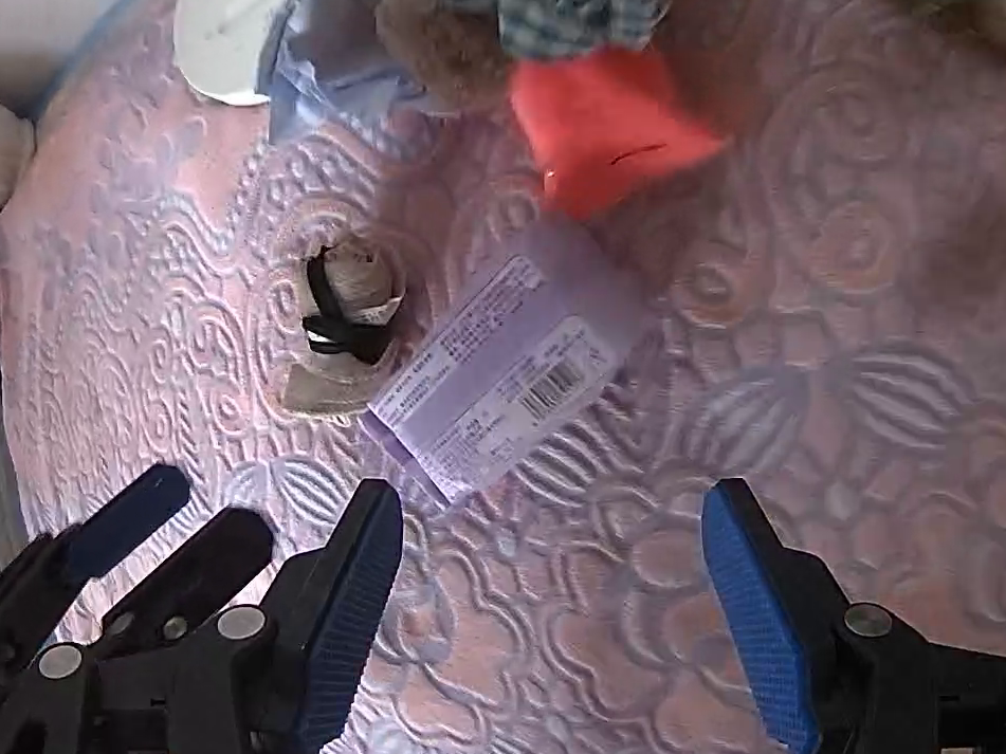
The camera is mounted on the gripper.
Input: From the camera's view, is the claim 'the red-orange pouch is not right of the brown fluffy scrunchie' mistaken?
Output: Yes.
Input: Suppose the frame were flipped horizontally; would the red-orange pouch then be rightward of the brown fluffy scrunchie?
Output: No.
